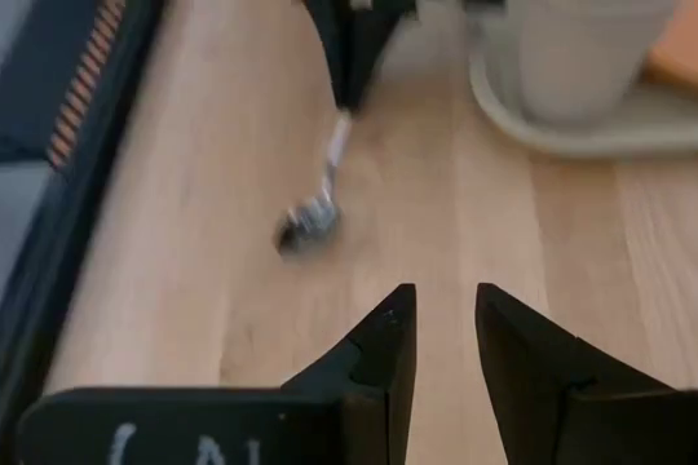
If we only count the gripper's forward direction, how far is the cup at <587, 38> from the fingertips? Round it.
10 cm
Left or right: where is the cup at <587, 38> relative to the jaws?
Right
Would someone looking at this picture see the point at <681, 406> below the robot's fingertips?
Yes
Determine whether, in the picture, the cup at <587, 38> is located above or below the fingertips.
Above
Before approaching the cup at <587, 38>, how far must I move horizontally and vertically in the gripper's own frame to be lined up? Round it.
7 cm to the right; 7 cm up
